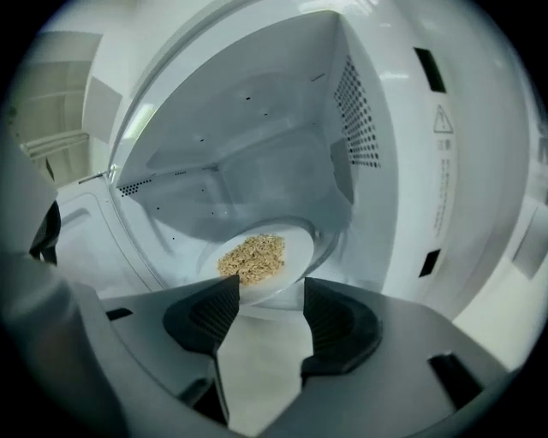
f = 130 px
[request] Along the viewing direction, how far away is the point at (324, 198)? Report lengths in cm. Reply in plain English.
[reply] The distance from the camera to the point at (324, 198) is 28.0cm.
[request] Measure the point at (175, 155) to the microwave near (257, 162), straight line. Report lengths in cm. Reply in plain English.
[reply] In the real scene, the point at (175, 155) and the microwave near (257, 162) are separated by 18.1cm, point to point.
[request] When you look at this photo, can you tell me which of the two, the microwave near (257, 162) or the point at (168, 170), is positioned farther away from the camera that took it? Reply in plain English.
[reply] Between the microwave near (257, 162) and the point at (168, 170), the object deeper in the scene is the microwave near (257, 162).
